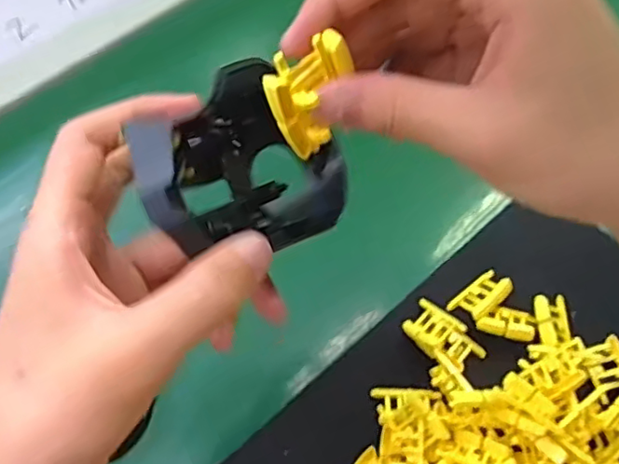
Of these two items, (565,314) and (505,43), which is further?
(565,314)

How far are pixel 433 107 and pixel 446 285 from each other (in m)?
0.264

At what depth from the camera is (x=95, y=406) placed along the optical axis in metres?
0.181

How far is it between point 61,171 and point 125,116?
0.033m

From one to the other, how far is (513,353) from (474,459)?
0.080 m

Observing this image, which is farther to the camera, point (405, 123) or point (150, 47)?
point (150, 47)

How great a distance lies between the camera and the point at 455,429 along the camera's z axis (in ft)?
1.237

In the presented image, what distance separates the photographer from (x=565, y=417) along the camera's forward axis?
0.374m

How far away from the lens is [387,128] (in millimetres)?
211

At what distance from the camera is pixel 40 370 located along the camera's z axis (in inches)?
7.46

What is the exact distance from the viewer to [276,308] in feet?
0.791

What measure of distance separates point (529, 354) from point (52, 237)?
313 mm

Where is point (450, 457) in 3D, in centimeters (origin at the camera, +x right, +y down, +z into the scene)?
(8.4, 13.4, 36.3)

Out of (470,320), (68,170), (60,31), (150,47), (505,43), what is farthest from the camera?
(60,31)

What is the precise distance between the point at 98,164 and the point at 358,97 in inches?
3.83

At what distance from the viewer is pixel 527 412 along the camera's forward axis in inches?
14.05

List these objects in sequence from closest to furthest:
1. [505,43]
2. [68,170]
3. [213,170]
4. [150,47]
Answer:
[505,43] → [68,170] → [213,170] → [150,47]

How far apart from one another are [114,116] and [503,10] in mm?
140

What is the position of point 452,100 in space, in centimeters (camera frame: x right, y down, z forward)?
(4.7, -4.3, 19.9)

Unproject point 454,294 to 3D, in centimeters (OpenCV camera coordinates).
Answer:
(10.5, 4.6, 44.3)

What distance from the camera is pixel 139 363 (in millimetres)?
182

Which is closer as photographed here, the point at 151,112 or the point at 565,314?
the point at 151,112

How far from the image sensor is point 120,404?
182 millimetres
